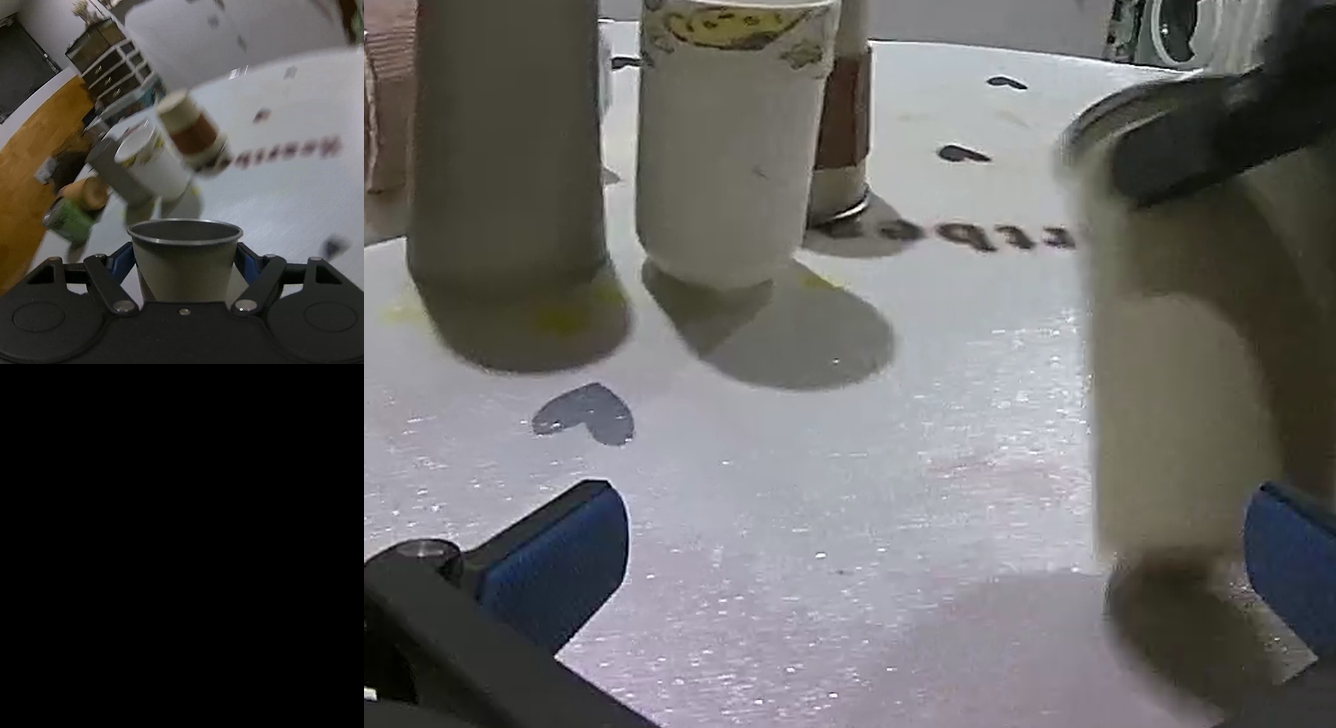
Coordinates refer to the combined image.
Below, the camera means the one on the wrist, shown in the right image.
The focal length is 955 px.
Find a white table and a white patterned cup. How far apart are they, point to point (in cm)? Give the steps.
White table: at (885, 411), depth ≈ 27.9 cm
White patterned cup: at (735, 126), depth ≈ 29.1 cm
Offset across the image ≈ 9.9 cm
Depth offset = 29.1 - 27.9 = 1.2 cm
Total distance = √(offset across the image² + depth offset²) = √(9.9² + 1.2²) = 10.0 cm
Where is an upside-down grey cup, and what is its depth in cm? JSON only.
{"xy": [505, 126], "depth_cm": 28.1}
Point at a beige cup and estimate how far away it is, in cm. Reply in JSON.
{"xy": [1205, 347], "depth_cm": 18.3}
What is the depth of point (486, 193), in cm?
28.5
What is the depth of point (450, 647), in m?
0.07
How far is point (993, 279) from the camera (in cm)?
37.2
